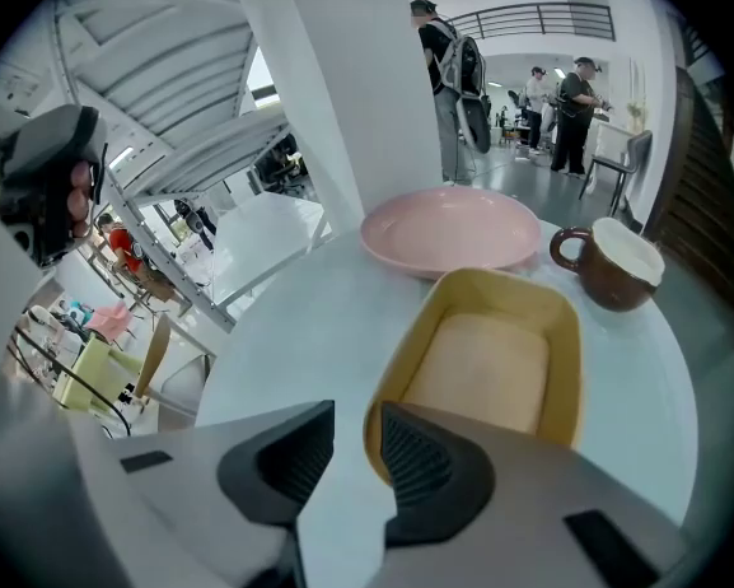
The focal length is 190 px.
Q: How far does the camera sit from the round pale table @ 288,346 in cm?
A: Around 21.2 cm.
Q: How far does the camera sit from the plate @ 450,229 in cm?
A: Around 29.3 cm.
Q: How far does the camera sit from the yellow rectangular container @ 486,365 in cm?
A: Around 15.1 cm.
Q: How far does the camera sit from point 332,360 in cm?
A: Around 18.9 cm.
Q: How far does the camera sit from point 386,224 in cm?
A: Around 32.2 cm.
